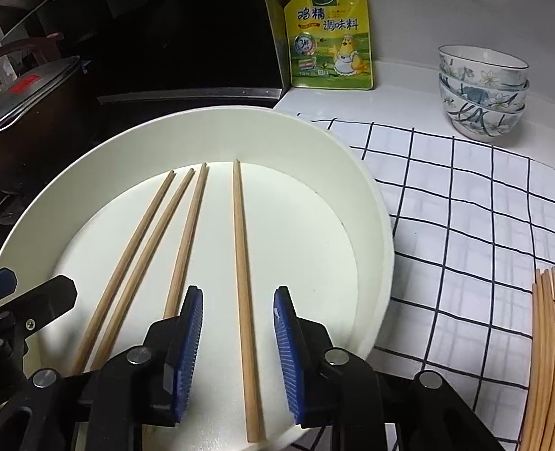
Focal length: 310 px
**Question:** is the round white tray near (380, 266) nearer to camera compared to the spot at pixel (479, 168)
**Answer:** Yes.

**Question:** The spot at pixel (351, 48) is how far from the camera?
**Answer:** 384 millimeters.

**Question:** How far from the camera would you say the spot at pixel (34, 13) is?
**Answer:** 435 millimeters.

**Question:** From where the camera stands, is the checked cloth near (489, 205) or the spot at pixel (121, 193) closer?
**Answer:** The checked cloth near (489, 205).

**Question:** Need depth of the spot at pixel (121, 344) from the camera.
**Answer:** 183 millimeters.

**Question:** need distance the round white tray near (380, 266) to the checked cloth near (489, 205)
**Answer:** 190 millimeters.

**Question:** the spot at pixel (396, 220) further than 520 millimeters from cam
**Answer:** No.

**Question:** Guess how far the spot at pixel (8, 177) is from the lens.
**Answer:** 254 millimeters.

